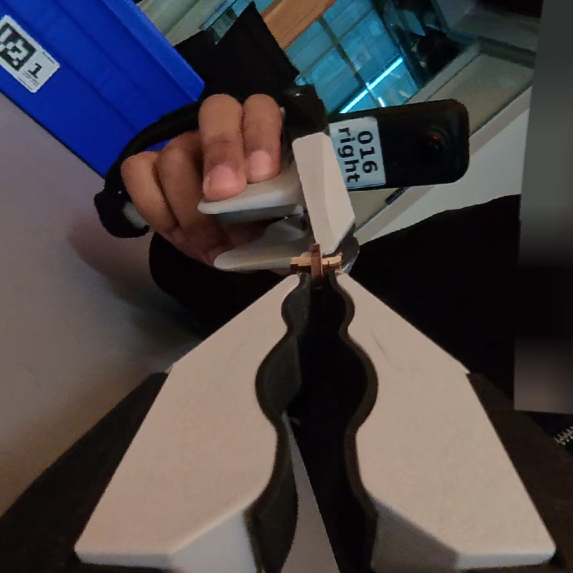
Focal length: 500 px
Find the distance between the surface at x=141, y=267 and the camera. Roughly 14.8in.
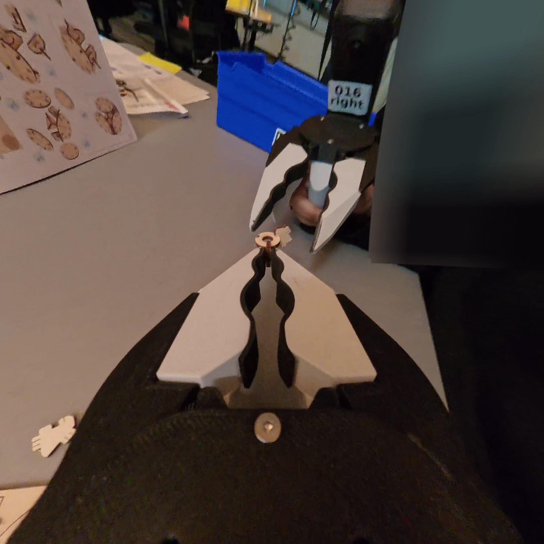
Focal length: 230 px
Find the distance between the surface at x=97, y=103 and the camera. Roughly 10.1in.
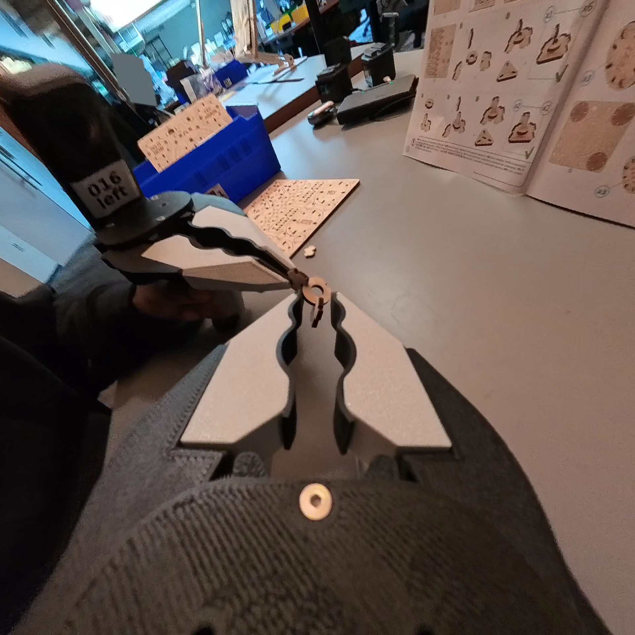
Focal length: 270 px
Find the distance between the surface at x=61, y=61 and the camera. Roughly 175.4in.
